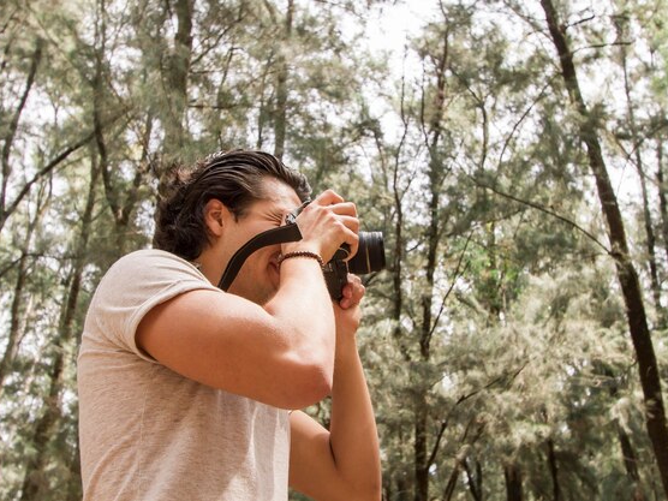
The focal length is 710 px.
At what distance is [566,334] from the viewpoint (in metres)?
7.99

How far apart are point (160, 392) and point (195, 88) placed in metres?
5.32

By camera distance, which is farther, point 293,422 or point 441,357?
point 441,357

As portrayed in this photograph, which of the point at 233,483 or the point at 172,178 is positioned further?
the point at 172,178

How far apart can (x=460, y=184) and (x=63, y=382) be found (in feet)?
18.4

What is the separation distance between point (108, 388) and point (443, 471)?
881cm

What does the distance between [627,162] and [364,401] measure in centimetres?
670

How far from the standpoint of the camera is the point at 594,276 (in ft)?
26.0

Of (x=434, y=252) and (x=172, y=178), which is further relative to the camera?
(x=434, y=252)

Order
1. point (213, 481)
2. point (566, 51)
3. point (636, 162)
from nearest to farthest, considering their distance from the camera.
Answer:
point (213, 481) < point (566, 51) < point (636, 162)

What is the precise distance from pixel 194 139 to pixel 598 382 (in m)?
6.38

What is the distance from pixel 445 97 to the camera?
840 cm

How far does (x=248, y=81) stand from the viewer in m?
6.26

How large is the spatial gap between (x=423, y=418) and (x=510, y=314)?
222 cm

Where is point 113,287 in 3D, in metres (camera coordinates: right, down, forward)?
(-0.32, 0.05, 1.04)

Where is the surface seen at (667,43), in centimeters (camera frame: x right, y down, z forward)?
(581, -360, 1224)

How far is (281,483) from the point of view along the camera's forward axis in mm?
1060

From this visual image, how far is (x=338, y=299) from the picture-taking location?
145cm

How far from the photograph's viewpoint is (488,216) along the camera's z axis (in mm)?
7806

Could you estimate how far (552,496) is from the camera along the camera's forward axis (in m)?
13.3

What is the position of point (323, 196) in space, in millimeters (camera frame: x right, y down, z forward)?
(-18, -95, 1246)

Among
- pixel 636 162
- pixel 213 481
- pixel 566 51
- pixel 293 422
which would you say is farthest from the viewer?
pixel 636 162

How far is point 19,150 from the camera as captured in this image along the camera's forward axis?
1008 centimetres
